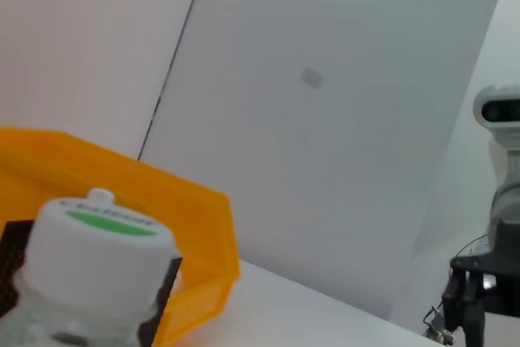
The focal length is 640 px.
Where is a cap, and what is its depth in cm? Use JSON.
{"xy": [99, 257], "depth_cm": 13.8}
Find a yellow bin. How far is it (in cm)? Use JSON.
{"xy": [45, 166], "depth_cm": 46.1}
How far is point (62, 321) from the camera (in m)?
0.14
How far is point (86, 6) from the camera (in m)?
0.68
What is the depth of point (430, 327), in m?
1.96
